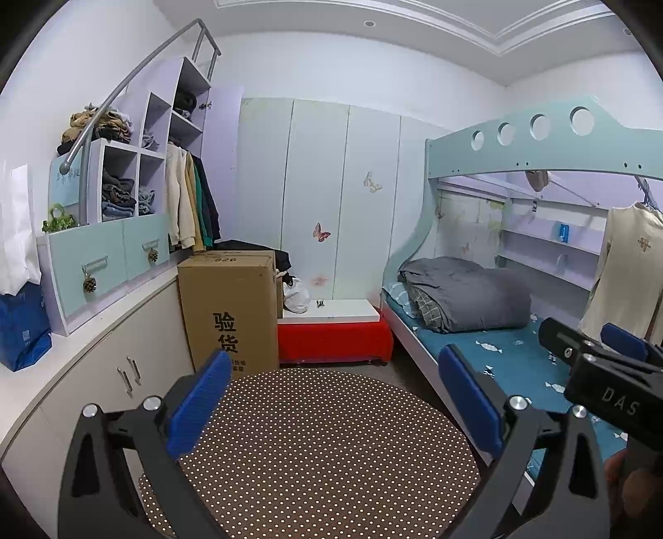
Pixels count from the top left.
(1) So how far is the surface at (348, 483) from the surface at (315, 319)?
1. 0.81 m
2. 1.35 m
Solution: 2. 1.35 m
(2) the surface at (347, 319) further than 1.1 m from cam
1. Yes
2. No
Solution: 1. Yes
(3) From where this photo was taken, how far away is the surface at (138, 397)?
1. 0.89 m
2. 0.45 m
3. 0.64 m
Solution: 3. 0.64 m
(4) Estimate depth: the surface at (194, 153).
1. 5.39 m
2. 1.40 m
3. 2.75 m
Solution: 2. 1.40 m
